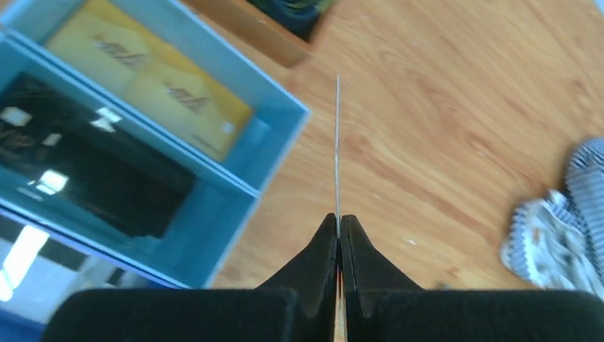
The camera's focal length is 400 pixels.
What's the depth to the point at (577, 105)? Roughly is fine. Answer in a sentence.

It's about 23 inches away.

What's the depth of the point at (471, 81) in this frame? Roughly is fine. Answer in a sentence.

Its depth is about 19 inches.

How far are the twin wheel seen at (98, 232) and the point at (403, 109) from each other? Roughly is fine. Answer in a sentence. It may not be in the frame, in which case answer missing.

missing

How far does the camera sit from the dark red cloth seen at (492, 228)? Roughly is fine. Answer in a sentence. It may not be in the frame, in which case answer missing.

missing

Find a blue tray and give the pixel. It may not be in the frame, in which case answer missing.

(264, 118)

